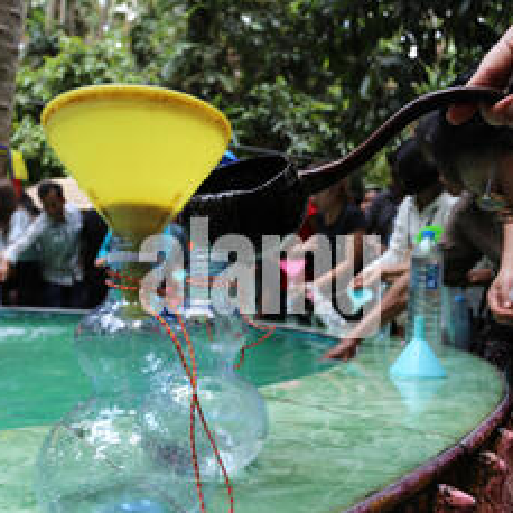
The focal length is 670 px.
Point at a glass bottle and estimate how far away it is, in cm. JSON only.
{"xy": [113, 435], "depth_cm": 48.3}
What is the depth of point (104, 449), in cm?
47.8
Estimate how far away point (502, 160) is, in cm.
70.2
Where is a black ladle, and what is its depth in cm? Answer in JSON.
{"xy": [287, 187], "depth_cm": 52.2}
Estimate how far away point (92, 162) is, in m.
0.48
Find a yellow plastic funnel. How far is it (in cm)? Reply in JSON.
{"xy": [135, 151], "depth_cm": 46.4}
